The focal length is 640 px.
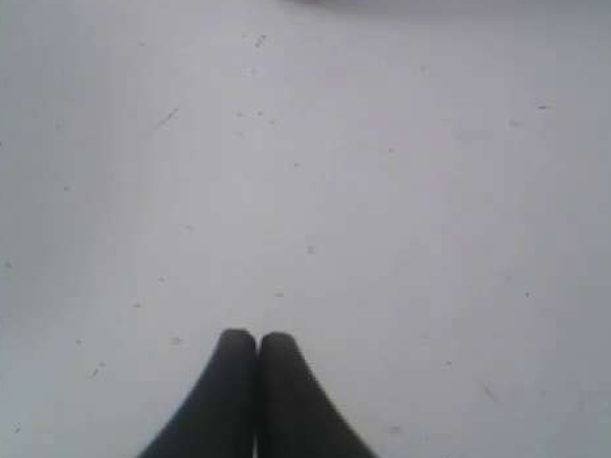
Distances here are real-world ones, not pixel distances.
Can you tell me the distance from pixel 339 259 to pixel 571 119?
0.130 meters

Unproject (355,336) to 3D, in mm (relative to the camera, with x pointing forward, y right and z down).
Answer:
(287, 22, 48)

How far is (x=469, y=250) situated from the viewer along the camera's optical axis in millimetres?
300

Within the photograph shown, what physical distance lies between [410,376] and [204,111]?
158mm

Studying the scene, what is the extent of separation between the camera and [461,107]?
320mm

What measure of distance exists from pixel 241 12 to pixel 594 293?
0.711ft

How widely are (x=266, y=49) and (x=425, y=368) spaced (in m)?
0.174

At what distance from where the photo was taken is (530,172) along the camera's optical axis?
311 millimetres

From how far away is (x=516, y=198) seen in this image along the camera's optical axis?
307mm

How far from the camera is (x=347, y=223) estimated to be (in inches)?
11.91

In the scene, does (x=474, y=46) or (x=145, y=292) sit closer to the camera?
(x=145, y=292)

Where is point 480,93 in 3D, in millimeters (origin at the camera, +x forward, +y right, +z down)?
(323, 85, -66)

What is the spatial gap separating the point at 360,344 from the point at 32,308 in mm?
150

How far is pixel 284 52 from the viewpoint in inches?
12.93

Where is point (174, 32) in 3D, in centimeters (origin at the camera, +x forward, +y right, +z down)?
(33.1, -6.8, -10.2)

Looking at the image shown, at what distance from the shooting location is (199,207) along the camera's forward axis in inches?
11.95

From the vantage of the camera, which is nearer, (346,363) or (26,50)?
(346,363)

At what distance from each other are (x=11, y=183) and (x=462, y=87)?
22.5cm

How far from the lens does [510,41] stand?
33.1 centimetres

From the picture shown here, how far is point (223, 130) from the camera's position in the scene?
315 mm
